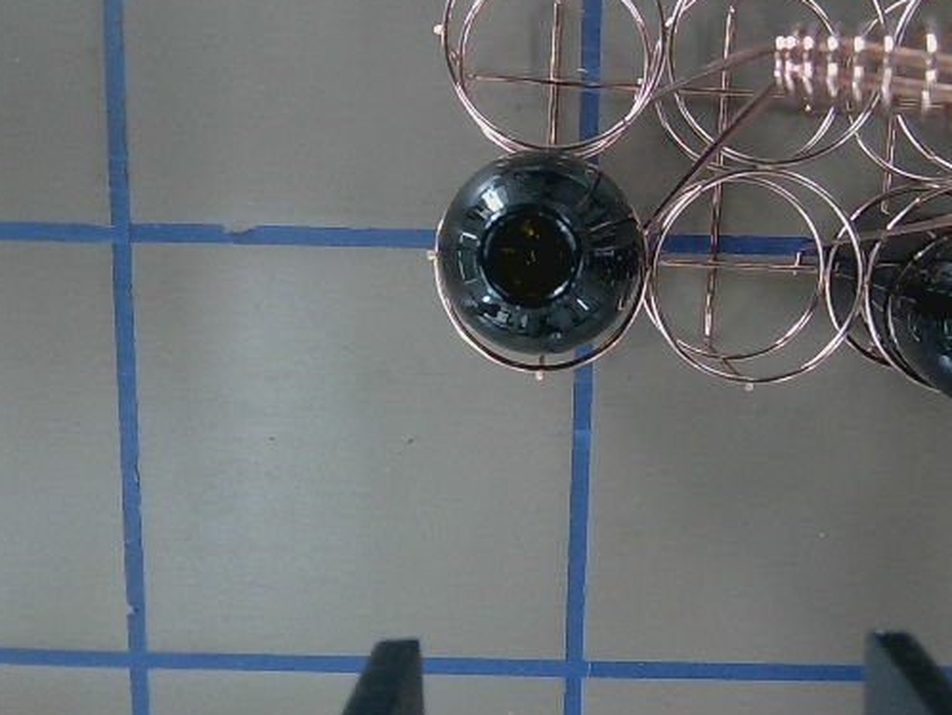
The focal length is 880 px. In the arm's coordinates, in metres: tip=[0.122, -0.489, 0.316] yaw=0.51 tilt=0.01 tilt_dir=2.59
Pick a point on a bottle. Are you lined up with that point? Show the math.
Bottle: pixel (541, 247)
Going straight down, the gripper lands at: (600, 400)
Offset right in the picture ≈ -0.019 m
Offset up in the picture ≈ 0.077 m
Picture right, in the arm's axes = (cos(yaw), sin(yaw)) = (cos(0.51), sin(0.51)) = (0.873, 0.488)
Picture up, in the arm's axes = (-sin(yaw), cos(yaw)) = (-0.488, 0.873)
Move = offset right × picture right + offset up × picture up = -0.019 × (0.873, 0.488) + 0.077 × (-0.488, 0.873) = (-0.054, 0.058) m
Goal = tip + move = (0.122, -0.489) + (-0.054, 0.058) = (0.068, -0.431) m
Length of the move = √((-0.054)² + 0.058²) = 0.079 m
Lined up (within 0.02 m)? 0.079 ≥ 0.02, so no
